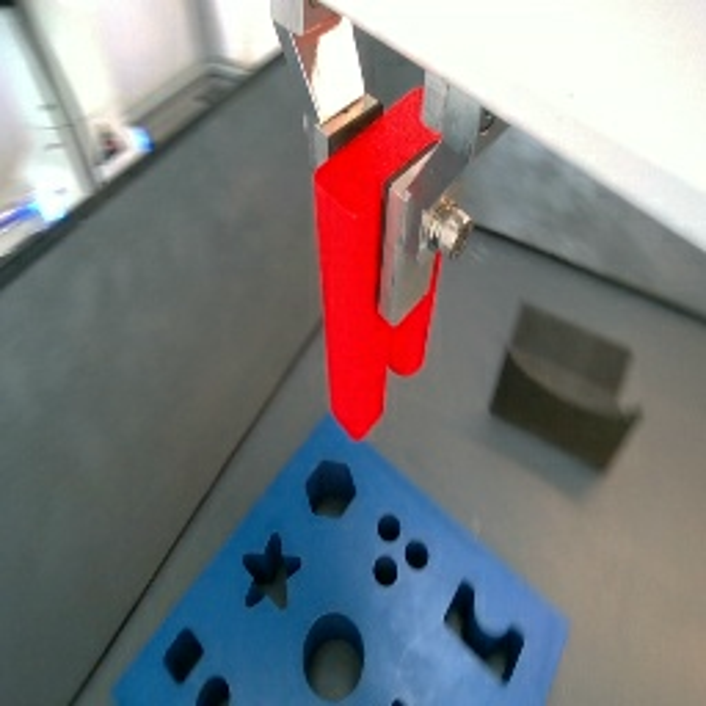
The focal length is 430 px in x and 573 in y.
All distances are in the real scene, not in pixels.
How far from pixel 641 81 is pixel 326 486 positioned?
36.2 cm

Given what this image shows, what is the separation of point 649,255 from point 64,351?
2.112 feet

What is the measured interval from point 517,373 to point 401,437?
0.123 metres

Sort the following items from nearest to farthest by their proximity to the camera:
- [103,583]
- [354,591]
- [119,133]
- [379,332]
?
1. [379,332]
2. [354,591]
3. [103,583]
4. [119,133]

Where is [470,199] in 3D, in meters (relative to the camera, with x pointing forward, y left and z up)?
(0.616, -0.179, 0.167)

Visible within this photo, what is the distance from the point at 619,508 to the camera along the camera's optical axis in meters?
0.401

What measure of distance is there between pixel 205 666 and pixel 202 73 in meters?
0.984

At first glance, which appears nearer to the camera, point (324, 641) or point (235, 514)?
point (324, 641)

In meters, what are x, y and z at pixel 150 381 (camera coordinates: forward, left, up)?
(0.389, 0.176, -0.018)

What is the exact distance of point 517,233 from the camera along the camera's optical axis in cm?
59.1

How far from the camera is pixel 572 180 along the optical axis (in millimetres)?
567

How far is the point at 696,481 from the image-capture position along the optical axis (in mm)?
413

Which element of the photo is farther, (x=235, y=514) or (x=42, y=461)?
(x=235, y=514)

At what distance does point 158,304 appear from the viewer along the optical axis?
0.403 meters

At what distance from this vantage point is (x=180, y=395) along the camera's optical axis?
40.6 centimetres

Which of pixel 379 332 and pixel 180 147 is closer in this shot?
pixel 379 332

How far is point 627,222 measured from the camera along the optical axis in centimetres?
54.4

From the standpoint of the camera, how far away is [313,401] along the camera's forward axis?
472 mm

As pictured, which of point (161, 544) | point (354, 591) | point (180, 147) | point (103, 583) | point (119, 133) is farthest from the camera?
point (119, 133)

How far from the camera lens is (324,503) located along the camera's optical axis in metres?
0.406

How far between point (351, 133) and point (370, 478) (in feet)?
0.888

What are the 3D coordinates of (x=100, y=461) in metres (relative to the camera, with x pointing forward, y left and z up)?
(0.357, 0.203, -0.066)

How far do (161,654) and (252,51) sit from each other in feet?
3.159
